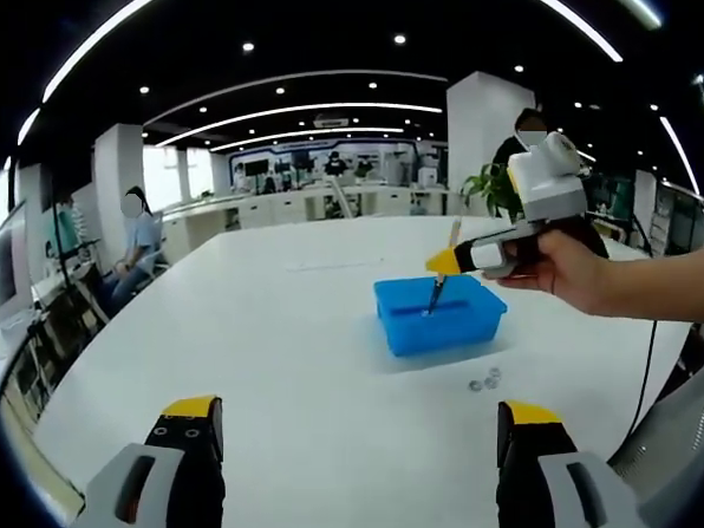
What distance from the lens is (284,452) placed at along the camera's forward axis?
0.573 feet

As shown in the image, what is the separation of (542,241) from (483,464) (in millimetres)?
204

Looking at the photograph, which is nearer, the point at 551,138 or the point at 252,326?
the point at 551,138

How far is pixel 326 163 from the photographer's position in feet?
15.597

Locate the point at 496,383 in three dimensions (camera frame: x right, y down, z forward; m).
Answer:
(0.169, 0.138, 0.231)

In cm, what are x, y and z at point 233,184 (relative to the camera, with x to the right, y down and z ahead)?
(-270.2, -183.0, 502.2)

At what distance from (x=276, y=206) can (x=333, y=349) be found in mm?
2579

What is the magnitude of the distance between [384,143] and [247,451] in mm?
5341

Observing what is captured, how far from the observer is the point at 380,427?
20.2 centimetres

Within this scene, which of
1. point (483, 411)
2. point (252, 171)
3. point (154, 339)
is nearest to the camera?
point (483, 411)

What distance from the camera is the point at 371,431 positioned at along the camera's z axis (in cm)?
19.8

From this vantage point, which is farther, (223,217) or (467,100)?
(223,217)

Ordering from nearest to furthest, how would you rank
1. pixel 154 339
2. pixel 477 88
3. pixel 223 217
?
pixel 154 339 < pixel 477 88 < pixel 223 217

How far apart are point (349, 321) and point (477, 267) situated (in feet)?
0.736

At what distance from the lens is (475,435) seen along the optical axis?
17.5 centimetres

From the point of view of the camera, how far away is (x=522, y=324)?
0.327 m

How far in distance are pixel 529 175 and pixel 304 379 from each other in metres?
0.316

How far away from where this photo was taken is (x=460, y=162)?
298.1 centimetres

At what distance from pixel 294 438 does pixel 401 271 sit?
42.4 centimetres

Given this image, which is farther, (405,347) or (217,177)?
(217,177)

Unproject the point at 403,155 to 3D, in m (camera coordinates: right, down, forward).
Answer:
(0.998, -2.165, 4.534)

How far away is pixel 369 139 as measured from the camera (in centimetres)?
471.7

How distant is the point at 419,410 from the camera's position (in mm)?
216
